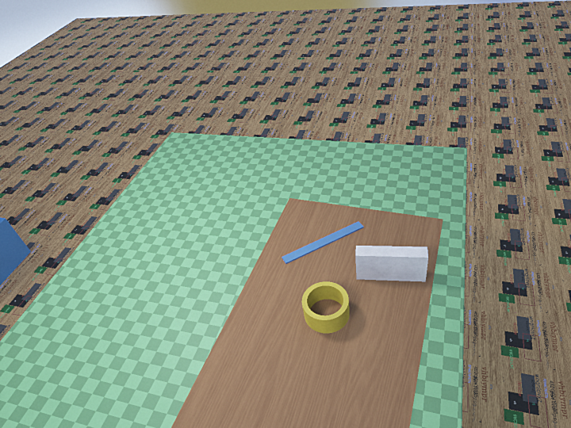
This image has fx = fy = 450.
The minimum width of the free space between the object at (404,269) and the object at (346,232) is 0.105 metres.
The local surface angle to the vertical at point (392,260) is 2 deg.
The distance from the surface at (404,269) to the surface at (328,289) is 0.171 metres.
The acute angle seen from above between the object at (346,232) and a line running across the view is 26 deg.
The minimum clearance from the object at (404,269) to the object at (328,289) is 0.064 metres.
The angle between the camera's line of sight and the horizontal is 42 deg.
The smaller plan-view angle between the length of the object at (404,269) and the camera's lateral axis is 9 deg.
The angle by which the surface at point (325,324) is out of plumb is 0 deg.
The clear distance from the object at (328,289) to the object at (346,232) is 0.124 metres.
